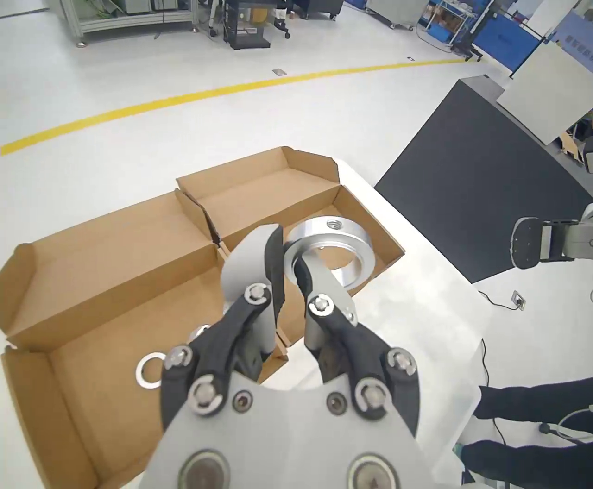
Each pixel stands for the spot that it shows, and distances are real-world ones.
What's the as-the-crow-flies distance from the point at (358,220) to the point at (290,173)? 0.229 m
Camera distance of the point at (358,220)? 0.526 m
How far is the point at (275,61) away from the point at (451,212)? 2.468 m
